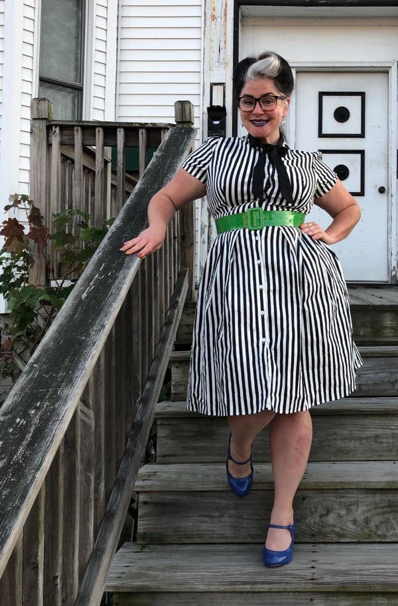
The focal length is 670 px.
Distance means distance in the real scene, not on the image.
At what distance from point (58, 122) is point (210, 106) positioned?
185 centimetres

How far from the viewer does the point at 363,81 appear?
5.48 meters

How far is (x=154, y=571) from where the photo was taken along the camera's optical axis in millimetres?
1956

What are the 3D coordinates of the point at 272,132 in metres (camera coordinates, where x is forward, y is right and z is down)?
(2.11, 0.23, -0.54)

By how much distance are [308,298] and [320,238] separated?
23cm

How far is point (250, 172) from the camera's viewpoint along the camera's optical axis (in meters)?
2.05

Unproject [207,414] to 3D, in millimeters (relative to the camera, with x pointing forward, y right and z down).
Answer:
(2059, 25, 341)

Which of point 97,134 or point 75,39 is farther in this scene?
point 75,39

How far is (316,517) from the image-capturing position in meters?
2.17

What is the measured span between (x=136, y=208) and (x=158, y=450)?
0.97 meters

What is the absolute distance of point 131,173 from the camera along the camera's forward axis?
219 inches

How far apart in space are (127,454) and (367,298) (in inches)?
83.0

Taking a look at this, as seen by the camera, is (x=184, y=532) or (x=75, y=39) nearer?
(x=184, y=532)

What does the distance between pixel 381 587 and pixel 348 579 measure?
89 millimetres

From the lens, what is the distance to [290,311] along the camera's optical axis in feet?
6.44

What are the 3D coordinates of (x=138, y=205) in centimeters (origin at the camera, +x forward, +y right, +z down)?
(226, -20, -33)

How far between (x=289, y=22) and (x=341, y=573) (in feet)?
15.4

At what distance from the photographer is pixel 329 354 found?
200 cm

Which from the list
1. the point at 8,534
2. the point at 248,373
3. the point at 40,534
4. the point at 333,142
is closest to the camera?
the point at 8,534

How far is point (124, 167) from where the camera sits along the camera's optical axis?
3.70 meters

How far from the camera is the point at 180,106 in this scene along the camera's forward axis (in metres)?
3.25

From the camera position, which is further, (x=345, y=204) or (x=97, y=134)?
(x=97, y=134)

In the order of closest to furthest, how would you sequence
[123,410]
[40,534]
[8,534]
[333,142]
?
[8,534] → [40,534] → [123,410] → [333,142]
